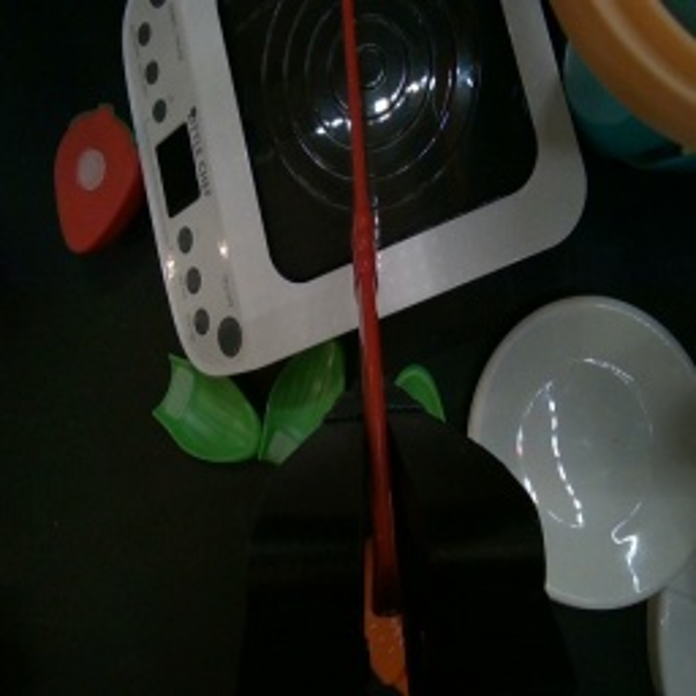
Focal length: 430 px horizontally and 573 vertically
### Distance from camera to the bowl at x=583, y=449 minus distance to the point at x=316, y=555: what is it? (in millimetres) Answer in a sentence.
It's 114 millimetres deeper.

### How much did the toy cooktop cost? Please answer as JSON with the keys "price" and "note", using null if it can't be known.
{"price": null, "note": "The photo can't show what the toy cooktop cost."}

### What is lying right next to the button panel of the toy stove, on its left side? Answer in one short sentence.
A red toy strawberry is lying to the left of the button panel.

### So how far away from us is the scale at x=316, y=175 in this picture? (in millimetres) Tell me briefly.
About 175 millimetres.

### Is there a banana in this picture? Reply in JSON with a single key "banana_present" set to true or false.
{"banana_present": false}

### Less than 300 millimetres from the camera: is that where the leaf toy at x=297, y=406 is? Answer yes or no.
Yes

